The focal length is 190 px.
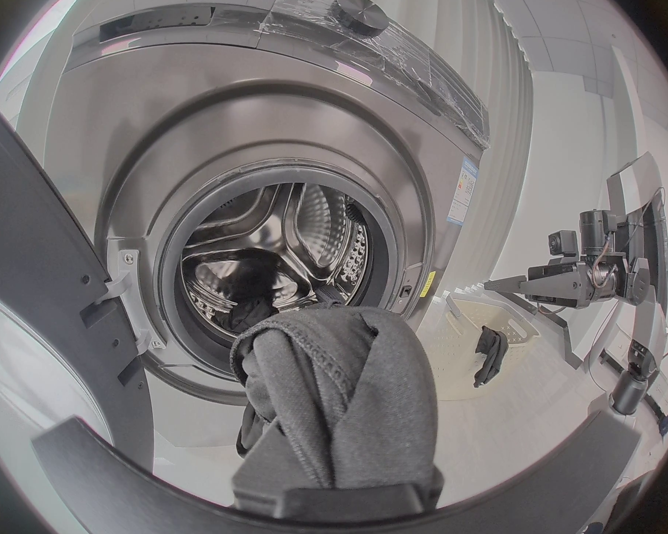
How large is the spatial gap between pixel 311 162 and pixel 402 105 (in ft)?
0.411

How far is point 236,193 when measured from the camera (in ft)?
0.489

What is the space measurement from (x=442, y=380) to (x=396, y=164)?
2.304 ft

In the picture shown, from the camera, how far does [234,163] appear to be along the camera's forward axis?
0.139 meters

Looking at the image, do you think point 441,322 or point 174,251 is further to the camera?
point 441,322

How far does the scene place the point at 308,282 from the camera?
59.0cm

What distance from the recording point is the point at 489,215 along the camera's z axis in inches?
49.80

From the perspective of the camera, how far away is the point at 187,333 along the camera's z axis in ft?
0.606

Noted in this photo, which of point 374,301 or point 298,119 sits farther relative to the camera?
point 374,301

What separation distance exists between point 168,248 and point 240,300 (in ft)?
1.295

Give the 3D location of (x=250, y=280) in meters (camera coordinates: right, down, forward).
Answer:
(-0.237, 0.040, 0.517)

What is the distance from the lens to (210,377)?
0.229m

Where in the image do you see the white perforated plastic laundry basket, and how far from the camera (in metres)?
(457, 337), 0.532 metres

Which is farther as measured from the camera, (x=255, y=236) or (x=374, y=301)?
(x=255, y=236)

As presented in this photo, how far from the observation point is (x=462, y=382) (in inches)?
20.29

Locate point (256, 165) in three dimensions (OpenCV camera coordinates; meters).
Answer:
(-0.067, -0.088, 0.147)

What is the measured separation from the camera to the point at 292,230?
1.565 feet

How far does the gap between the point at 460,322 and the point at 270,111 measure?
2.245 feet
